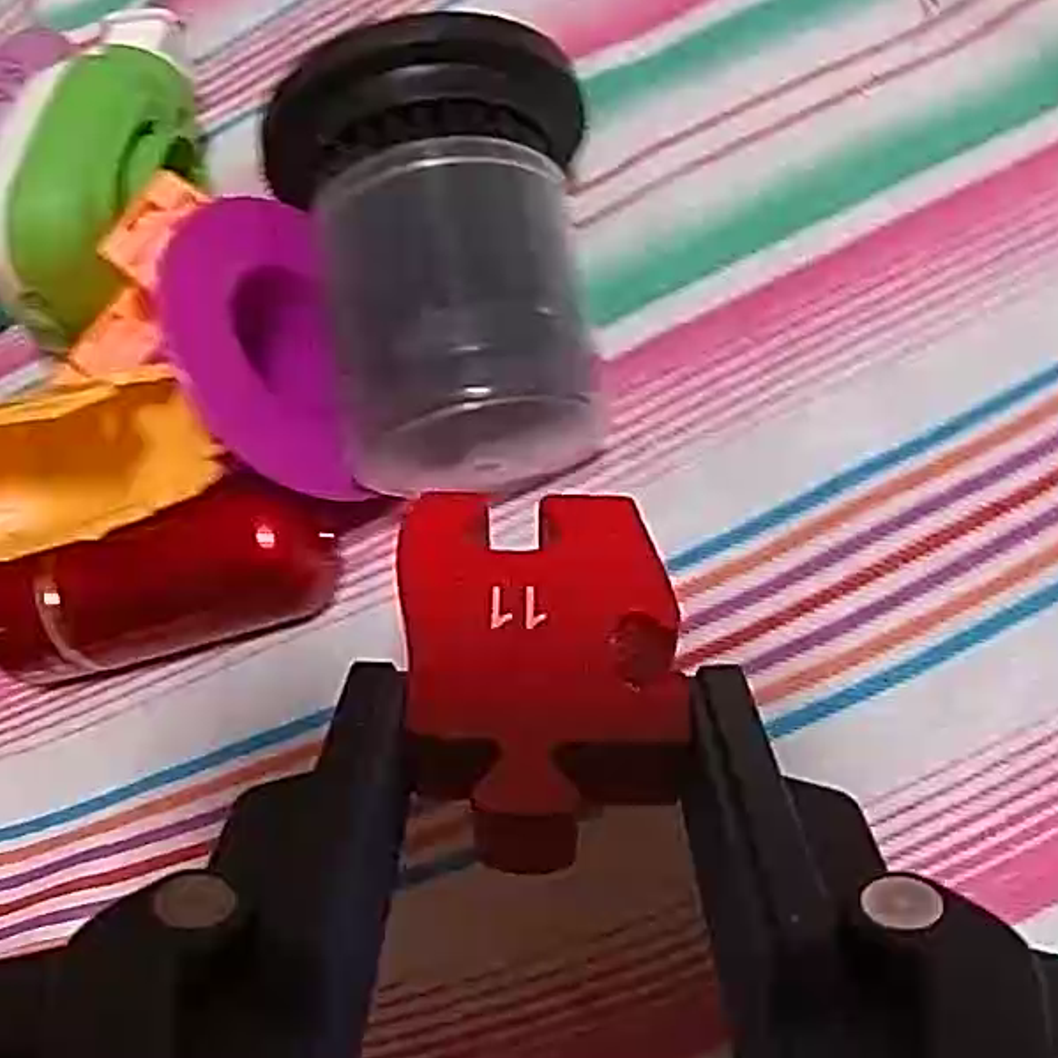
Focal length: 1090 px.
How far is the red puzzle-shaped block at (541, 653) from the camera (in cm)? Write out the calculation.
Actual size ≈ 4.0 cm
Edges: (533, 534), (557, 868)
Size in the image = √((557 − 533)² + (868 − 534)²) = 335 px
Depth = focal length × actual size / size in the image = 1090 × 4.0 / 335 = 13.0 cm
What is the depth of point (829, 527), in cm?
15.6
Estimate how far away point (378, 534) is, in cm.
18.2
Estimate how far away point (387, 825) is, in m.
0.095
